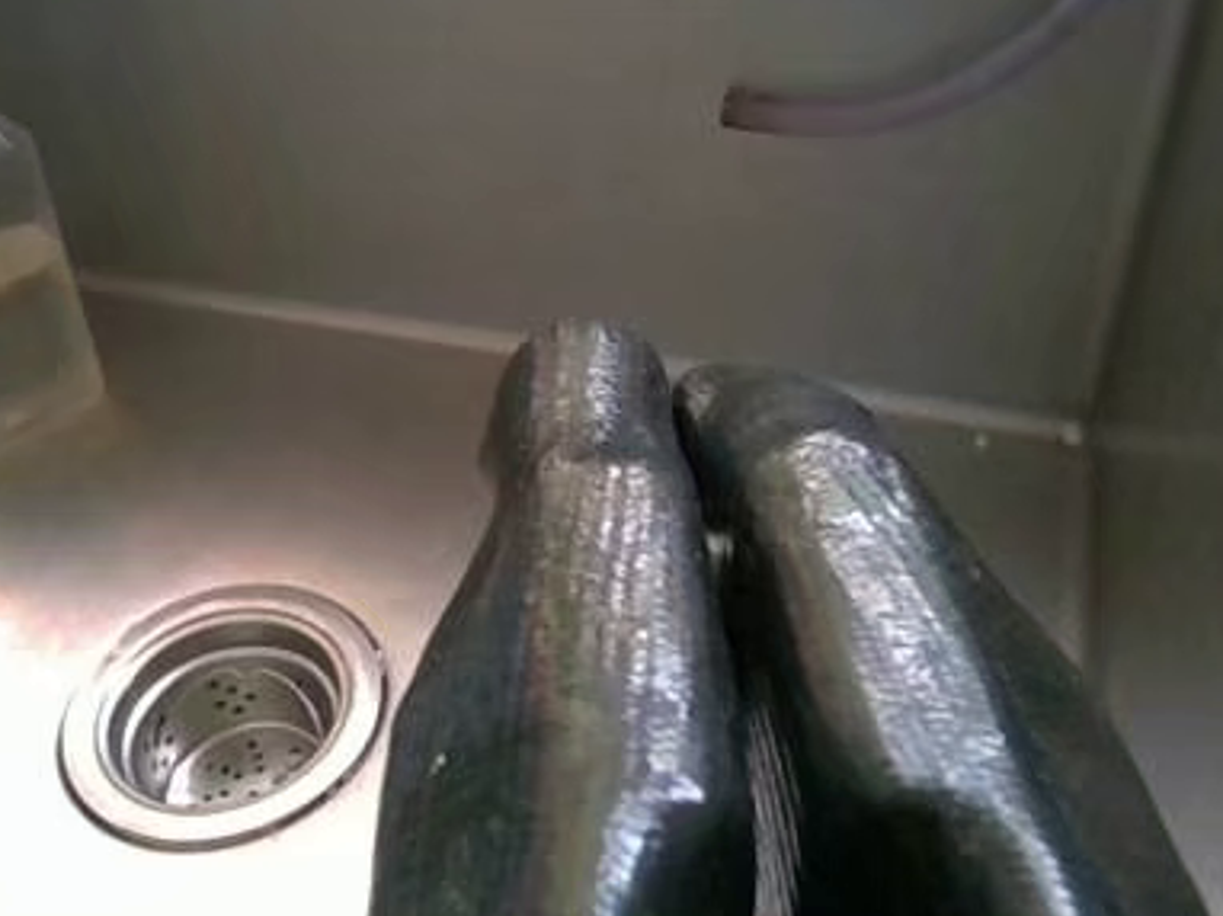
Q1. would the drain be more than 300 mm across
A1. no

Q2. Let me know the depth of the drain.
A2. 442 mm

